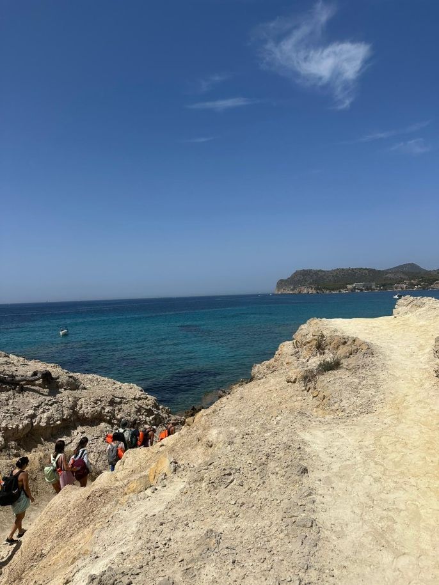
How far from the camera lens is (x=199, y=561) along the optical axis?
4520 millimetres

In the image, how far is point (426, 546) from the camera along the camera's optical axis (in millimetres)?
4809

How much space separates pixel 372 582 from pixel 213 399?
17.3m

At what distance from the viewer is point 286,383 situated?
12.0 meters

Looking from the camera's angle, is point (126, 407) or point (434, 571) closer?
point (434, 571)

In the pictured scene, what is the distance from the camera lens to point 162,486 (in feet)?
21.7

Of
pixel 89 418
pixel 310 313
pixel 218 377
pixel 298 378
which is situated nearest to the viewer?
pixel 298 378

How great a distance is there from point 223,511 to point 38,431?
10.2 metres

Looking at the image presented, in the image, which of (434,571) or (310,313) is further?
(310,313)

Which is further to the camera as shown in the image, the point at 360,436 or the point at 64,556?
the point at 360,436

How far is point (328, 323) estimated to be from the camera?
1784 cm

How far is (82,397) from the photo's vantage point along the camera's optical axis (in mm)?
15086

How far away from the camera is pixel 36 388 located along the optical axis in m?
14.6

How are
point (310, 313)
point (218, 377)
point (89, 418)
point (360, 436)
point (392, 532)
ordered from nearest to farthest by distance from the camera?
point (392, 532)
point (360, 436)
point (89, 418)
point (218, 377)
point (310, 313)

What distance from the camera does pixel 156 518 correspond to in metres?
5.49

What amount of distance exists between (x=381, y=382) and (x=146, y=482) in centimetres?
755

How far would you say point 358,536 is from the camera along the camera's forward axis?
5.02 meters

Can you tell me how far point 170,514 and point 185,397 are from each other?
16.7m

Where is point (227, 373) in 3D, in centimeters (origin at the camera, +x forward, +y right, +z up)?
(2698, 66, -670)

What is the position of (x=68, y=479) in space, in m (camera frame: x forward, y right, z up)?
(8.76, -4.08, -5.04)

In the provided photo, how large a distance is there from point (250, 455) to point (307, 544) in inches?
95.7

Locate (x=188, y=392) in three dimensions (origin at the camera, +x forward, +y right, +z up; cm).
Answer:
(2281, -218, -706)

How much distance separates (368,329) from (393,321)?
105 inches
